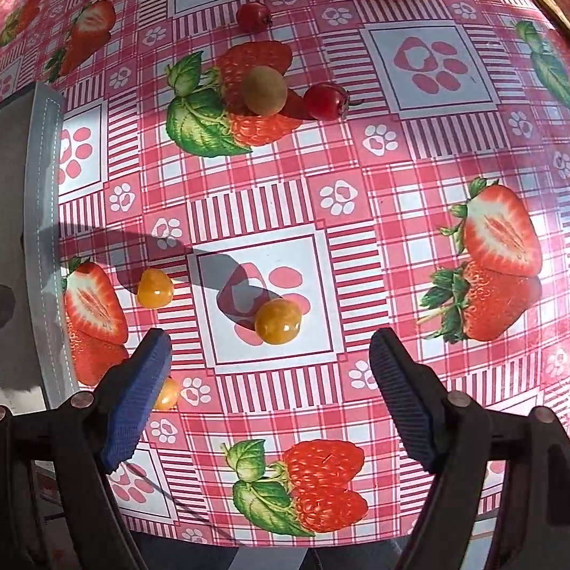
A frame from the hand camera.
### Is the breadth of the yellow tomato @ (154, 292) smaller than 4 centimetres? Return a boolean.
true

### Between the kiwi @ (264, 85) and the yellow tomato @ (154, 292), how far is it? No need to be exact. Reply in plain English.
12 centimetres or so.

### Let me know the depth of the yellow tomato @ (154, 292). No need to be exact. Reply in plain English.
Around 17 centimetres.

